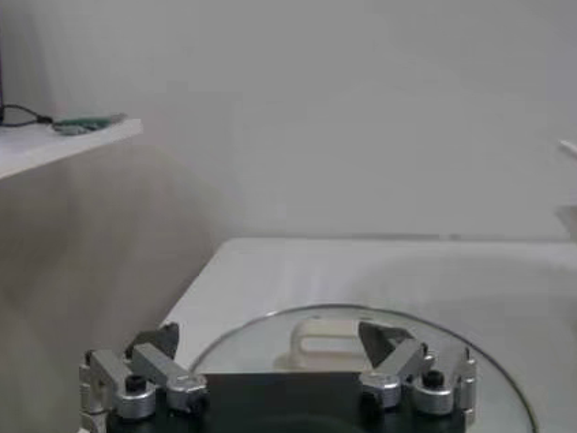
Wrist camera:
Taking depth into account, what's the distance between the spot at (59, 227) and the spot at (285, 81)?
Somewhere around 510 millimeters.
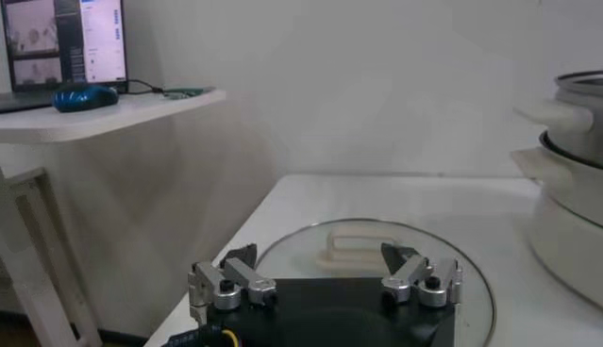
Taking depth into account, what's the distance between the laptop near (66, 42) and the blue mouse near (84, 96)?
Somewhere around 429 millimeters.
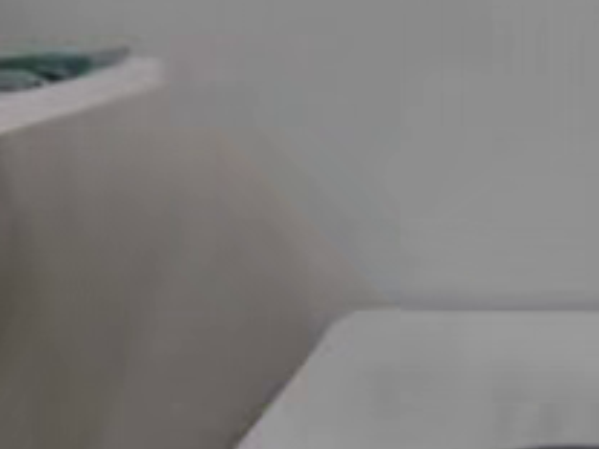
Taking depth into account, what's the distance between the spot at (594, 234) and the spot at (84, 415)?
Somewhere around 494 millimeters.
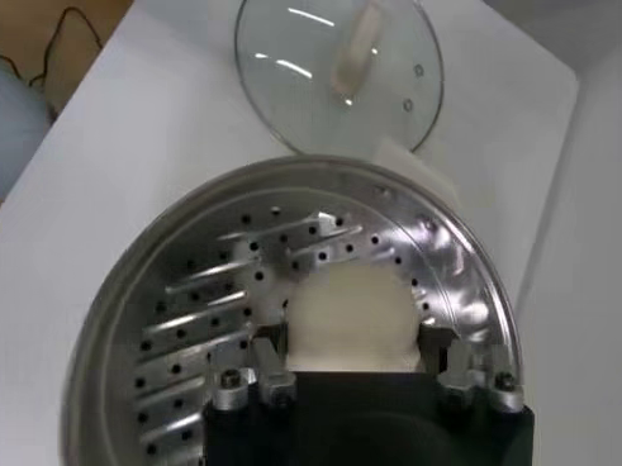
Taking depth into account, what's the distance between the shiny holed floor near (215, 329) and the cover near (338, 70)?
Somewhere around 336 millimeters.
